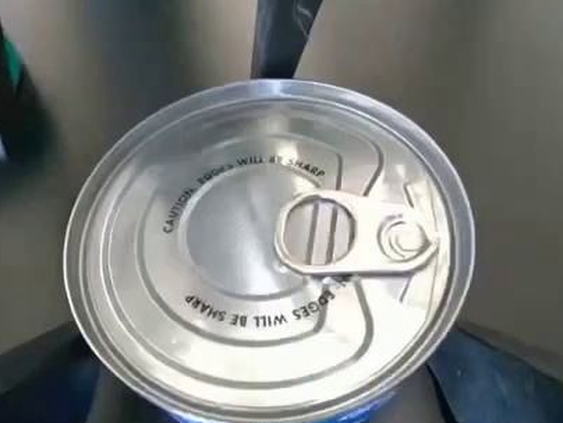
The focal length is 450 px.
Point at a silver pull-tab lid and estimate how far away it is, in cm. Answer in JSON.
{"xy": [393, 247], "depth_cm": 7.5}
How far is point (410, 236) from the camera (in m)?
0.075
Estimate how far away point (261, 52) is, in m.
0.122
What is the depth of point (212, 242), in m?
0.079
